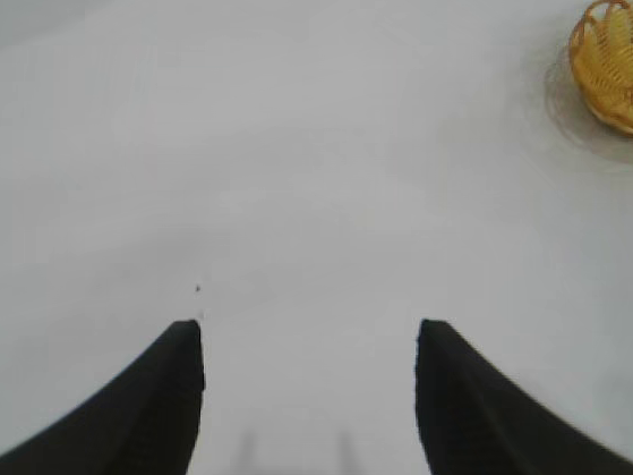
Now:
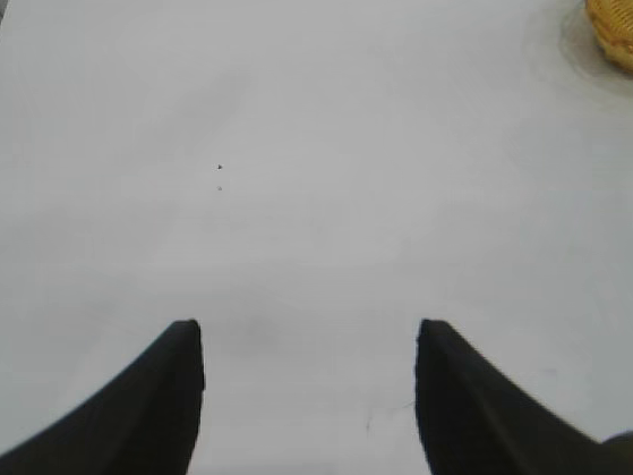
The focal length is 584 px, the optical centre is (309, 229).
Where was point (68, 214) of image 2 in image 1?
[38, 374]
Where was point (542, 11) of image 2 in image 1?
[523, 64]
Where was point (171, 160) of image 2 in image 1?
[141, 293]
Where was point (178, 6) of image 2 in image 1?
[124, 97]
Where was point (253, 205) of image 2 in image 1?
[236, 340]
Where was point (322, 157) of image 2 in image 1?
[304, 271]
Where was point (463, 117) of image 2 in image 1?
[451, 206]
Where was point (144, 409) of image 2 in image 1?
on the gripper
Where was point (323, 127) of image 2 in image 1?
[301, 234]
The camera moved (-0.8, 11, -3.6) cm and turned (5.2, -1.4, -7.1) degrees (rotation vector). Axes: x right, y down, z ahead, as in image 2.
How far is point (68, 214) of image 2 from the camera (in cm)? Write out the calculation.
In image 1: (38, 374)
Lens distortion: small
Without the rotation = (38, 374) rotated by (-5.2, 1.4, 7.1) degrees = (30, 395)
Disparity in y = 395 - 214 = 181 px
Pixels from centre = 395 - 229 = 166 px
Depth = (focal length * move down - pixels from centre * move ahead) / disparity = (584 * 11 - 166 * (-3.6)) / 181 = (6424 - (-597.6)) / 181 = 7021.6 / 181 = 38.8 cm
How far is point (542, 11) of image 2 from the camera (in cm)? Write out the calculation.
In image 1: (523, 64)
Lens distortion: small
Without the rotation = (523, 64) rotated by (-5.2, 1.4, 7.1) degrees = (550, 147)
Disparity in y = 147 - 11 = 136 px
Pixels from centre = 147 - 229 = -82 px
Depth = (focal length * move down - pixels from centre * move ahead) / disparity = (584 * 11 - (-82) * (-3.6)) / 136 = (6424 - 295.2) / 136 = 6128.8 / 136 = 45.1 cm
